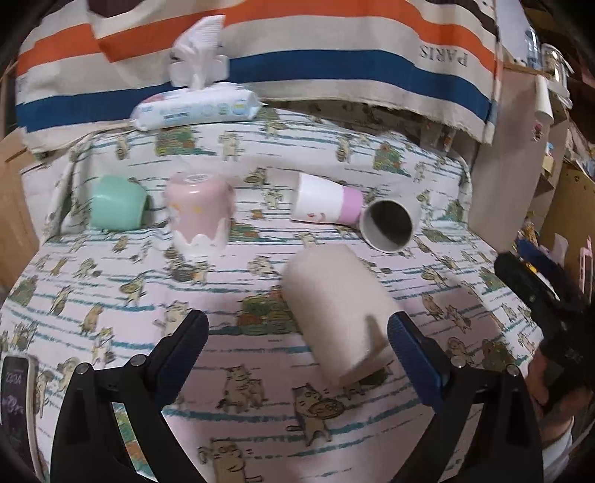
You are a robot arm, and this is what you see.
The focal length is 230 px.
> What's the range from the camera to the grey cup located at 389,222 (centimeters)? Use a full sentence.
The grey cup located at 389,222 appears at a camera distance of 39.0 centimeters.
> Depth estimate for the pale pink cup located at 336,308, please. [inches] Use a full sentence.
The depth of the pale pink cup located at 336,308 is 6.0 inches.
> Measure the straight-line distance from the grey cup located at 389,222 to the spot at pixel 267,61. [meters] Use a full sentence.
A string stretched from the grey cup located at 389,222 to the spot at pixel 267,61 would measure 0.378 meters.
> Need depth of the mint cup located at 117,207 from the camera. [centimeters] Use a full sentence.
Looking through the camera, the mint cup located at 117,207 is about 27.5 centimeters away.
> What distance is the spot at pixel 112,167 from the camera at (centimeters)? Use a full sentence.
The distance between the lens and the spot at pixel 112,167 is 29.0 centimeters.
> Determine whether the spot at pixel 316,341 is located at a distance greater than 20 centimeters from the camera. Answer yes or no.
no
